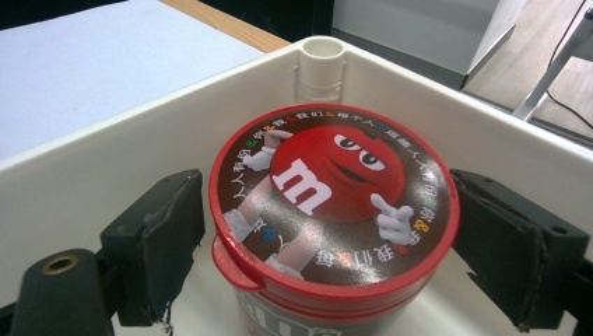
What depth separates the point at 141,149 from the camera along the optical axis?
0.309 ft

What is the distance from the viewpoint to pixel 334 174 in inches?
3.01

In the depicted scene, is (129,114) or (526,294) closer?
(526,294)

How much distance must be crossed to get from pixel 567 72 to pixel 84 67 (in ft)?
6.68

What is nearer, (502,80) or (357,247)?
(357,247)

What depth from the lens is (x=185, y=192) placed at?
0.08 metres

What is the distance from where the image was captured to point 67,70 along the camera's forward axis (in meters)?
0.26

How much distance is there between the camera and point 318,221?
68 mm

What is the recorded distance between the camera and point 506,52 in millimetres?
1662

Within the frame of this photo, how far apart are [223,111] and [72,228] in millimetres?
59

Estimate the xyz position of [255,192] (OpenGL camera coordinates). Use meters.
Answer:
(-0.010, -0.006, -0.074)

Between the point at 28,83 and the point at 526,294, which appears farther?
the point at 28,83

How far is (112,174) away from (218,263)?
0.05 meters

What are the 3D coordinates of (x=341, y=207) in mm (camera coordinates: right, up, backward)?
(11, -9, -70)

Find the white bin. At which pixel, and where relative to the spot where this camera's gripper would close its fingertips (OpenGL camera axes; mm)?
(83,182), offset (-70, 2, 26)

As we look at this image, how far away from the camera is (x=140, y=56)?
0.28m

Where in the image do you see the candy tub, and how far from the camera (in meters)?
(334, 210), 0.070 meters

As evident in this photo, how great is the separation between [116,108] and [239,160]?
18.8 cm

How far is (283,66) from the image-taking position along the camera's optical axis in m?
0.12
